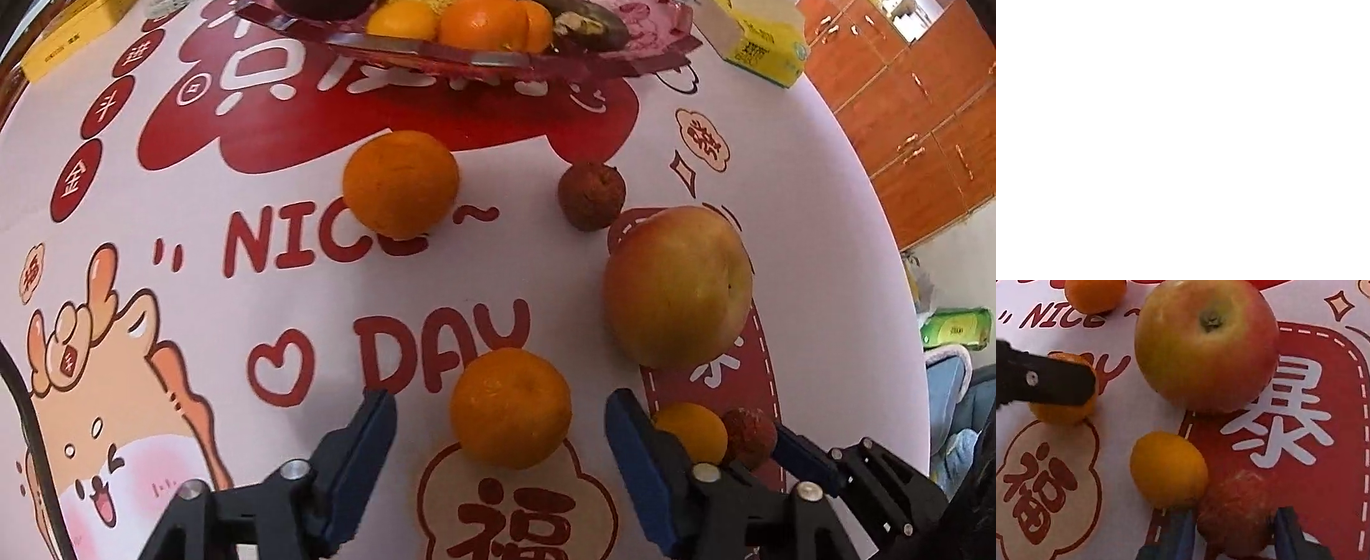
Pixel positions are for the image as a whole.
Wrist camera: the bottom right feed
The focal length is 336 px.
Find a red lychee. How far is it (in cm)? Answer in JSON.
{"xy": [1235, 511], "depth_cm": 11.2}
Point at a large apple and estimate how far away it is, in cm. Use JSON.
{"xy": [1205, 342], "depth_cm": 13.1}
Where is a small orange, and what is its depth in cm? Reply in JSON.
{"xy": [1169, 470], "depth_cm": 12.6}
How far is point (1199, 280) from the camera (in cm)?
13.5
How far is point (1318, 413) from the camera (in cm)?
16.4
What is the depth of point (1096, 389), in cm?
17.3
